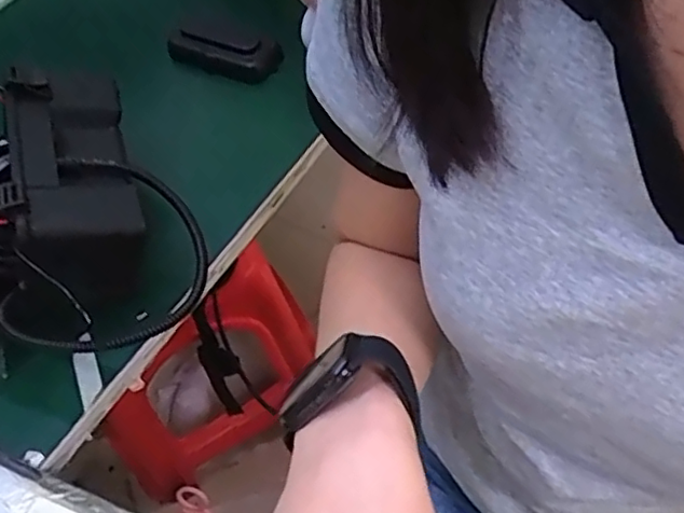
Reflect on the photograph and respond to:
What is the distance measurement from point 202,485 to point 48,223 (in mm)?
758

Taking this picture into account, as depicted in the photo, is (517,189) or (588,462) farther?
(588,462)

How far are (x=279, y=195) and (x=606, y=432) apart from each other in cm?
34.0

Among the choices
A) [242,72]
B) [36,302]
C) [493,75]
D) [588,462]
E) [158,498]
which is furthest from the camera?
[158,498]

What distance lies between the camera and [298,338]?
3.302 feet

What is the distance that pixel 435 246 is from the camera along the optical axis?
308 mm

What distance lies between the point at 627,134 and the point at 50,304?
35.6cm

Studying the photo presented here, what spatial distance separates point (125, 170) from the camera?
479mm

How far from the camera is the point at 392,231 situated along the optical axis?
38.9cm

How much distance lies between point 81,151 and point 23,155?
3.8 cm

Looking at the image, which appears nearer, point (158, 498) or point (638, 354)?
point (638, 354)

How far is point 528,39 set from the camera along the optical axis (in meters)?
0.233

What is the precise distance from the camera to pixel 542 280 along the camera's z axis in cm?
27.3

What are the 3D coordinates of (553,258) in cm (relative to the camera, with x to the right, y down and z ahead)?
(8.2, 0.1, 26.5)

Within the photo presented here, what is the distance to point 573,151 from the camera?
0.785 feet

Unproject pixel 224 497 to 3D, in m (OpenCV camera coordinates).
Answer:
(-0.185, 0.381, 1.082)

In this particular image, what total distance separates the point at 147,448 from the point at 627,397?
38.60 inches

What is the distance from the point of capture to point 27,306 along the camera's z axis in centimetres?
42.8

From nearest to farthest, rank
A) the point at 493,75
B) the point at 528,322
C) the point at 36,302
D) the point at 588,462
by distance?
1. the point at 493,75
2. the point at 528,322
3. the point at 588,462
4. the point at 36,302

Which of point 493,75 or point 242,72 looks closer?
point 493,75

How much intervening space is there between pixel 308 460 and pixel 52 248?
0.764 ft

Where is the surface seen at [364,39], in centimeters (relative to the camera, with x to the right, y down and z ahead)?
(0.9, -8.8, 27.7)

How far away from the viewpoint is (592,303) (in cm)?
26.0
